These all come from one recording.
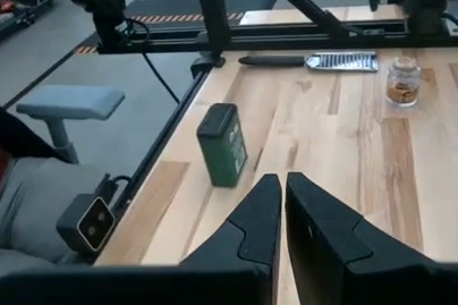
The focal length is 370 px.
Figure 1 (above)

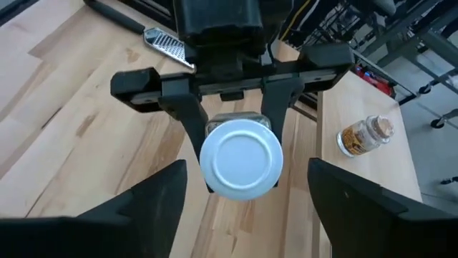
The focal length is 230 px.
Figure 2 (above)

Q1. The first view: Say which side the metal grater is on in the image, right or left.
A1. right

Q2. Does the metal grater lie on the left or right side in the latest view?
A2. left

